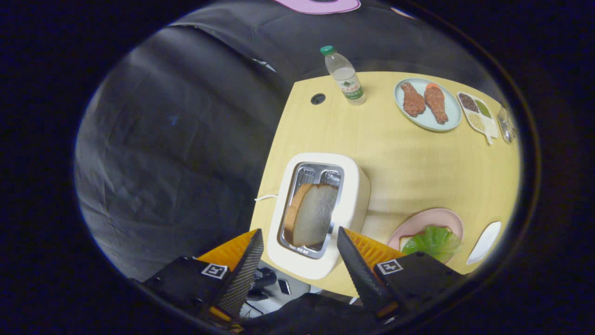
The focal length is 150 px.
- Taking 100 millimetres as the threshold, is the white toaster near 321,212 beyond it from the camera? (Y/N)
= Y
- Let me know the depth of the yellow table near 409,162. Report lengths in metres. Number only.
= 0.285
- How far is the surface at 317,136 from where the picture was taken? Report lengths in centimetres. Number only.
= 43.6
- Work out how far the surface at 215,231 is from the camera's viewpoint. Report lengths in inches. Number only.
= 25.7
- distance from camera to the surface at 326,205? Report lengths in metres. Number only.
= 0.197
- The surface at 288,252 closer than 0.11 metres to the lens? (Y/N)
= N
